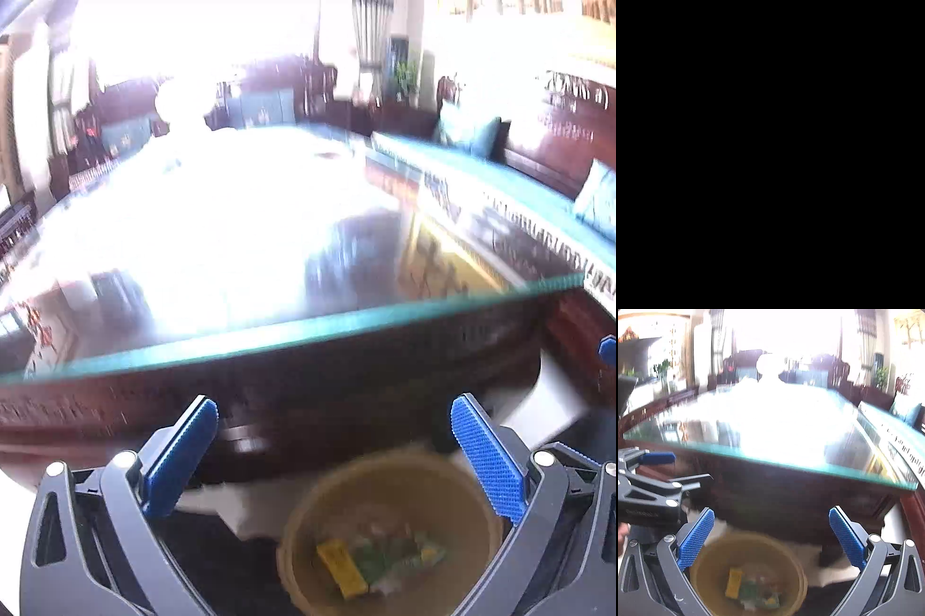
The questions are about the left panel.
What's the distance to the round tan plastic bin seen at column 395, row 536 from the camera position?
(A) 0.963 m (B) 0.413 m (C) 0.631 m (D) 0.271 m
(B) 0.413 m
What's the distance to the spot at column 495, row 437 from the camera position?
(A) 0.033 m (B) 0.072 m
(B) 0.072 m
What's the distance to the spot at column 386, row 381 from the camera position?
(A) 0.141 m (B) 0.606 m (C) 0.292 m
(C) 0.292 m
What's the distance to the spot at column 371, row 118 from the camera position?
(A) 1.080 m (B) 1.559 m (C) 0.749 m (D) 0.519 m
(B) 1.559 m
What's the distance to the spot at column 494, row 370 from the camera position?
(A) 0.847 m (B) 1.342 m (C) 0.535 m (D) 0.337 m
(D) 0.337 m
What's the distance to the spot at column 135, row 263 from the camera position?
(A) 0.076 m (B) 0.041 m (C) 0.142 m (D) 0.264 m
(D) 0.264 m
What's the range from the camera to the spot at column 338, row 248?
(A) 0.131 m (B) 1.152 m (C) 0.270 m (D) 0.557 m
(C) 0.270 m
